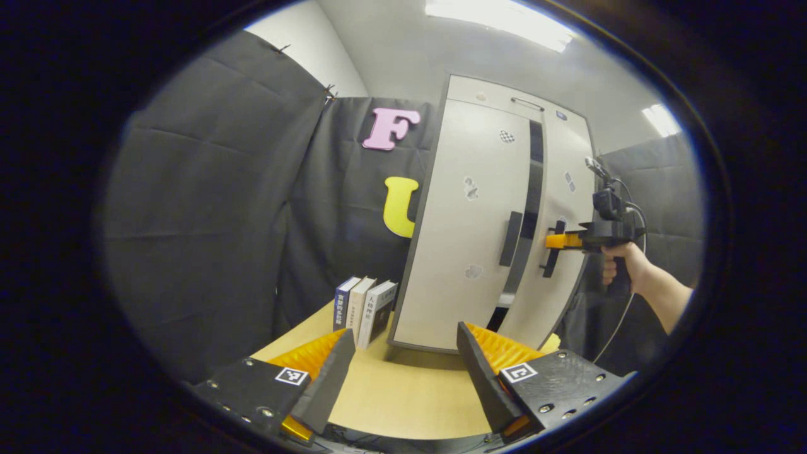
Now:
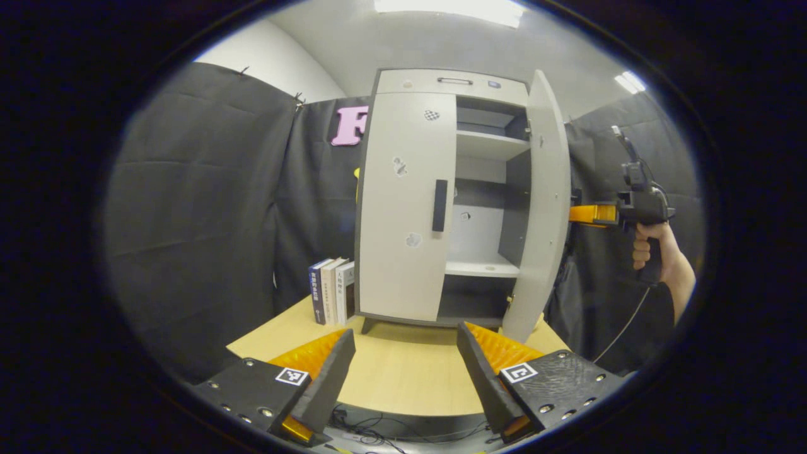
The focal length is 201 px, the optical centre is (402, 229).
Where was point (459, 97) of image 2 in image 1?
[532, 123]
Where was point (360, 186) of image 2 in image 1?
[420, 203]
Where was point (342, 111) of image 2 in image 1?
[378, 111]
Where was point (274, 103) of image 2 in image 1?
[305, 90]
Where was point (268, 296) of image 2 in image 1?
[269, 308]
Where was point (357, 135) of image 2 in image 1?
[392, 141]
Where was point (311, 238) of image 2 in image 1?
[325, 248]
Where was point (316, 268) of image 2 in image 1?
[345, 290]
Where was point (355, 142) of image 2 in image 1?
[389, 148]
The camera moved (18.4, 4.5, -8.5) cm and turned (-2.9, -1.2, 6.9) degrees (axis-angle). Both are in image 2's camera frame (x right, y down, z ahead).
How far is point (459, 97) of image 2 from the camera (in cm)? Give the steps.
Match in image 1: (532, 123)
Lens distortion: too large to triangulate
Depth ≈ 52.6 cm
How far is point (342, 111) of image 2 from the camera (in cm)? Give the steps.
Match in image 1: (378, 111)
Lens distortion: too large to triangulate
Depth ≈ 116.0 cm
